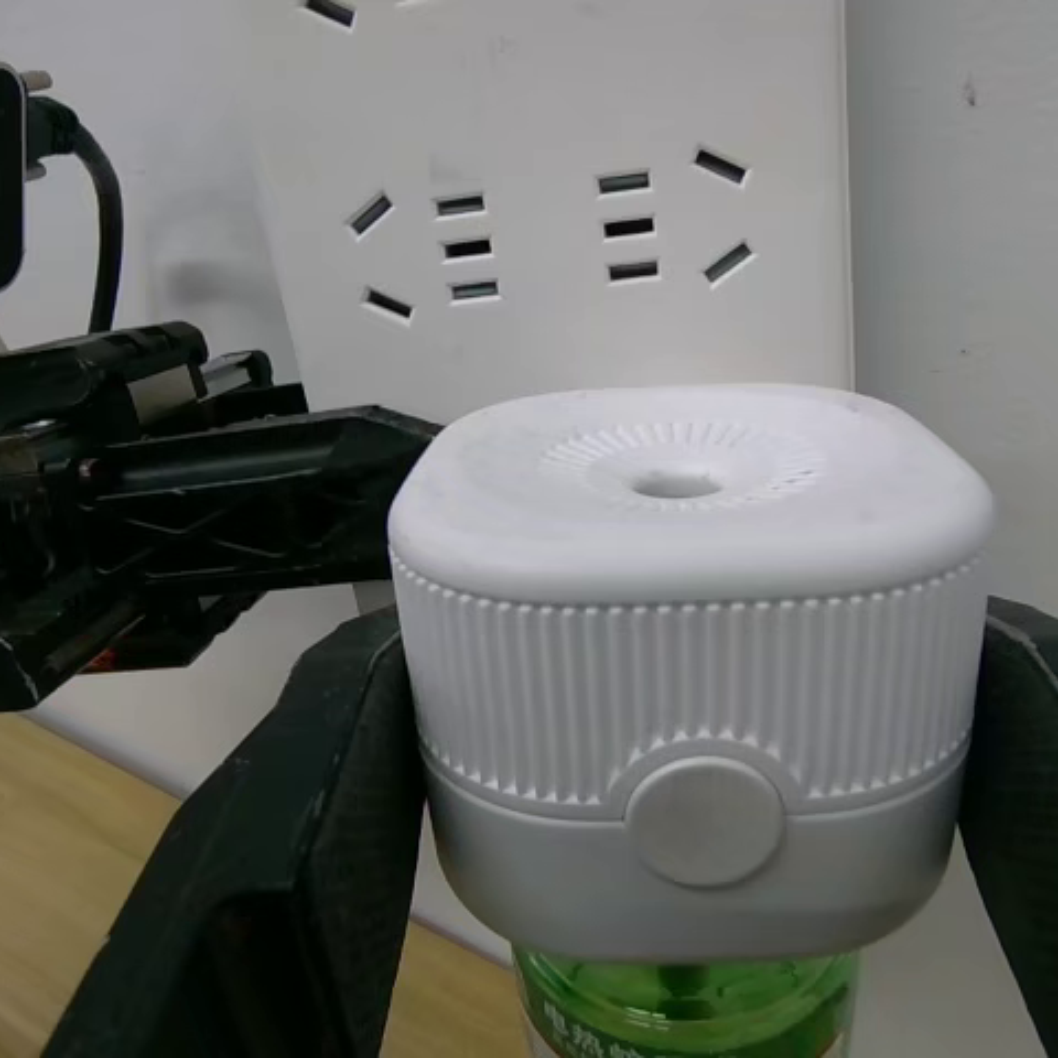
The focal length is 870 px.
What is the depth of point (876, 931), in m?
0.079
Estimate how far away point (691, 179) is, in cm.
12.6
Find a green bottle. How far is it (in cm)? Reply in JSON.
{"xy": [684, 1017], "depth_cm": 8.5}
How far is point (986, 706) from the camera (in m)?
0.083
